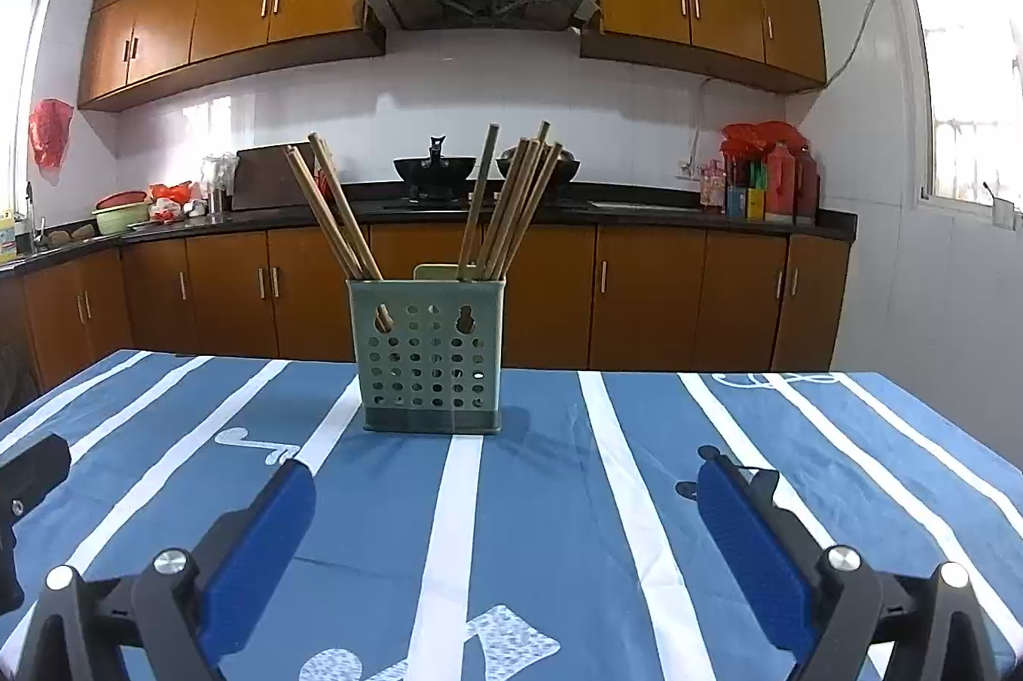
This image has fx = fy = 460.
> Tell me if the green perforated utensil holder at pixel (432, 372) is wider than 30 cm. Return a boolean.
False
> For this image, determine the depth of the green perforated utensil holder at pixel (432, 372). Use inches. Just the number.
16.0
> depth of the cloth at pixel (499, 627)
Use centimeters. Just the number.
21.8
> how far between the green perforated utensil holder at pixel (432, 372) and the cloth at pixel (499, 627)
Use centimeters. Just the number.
23.5
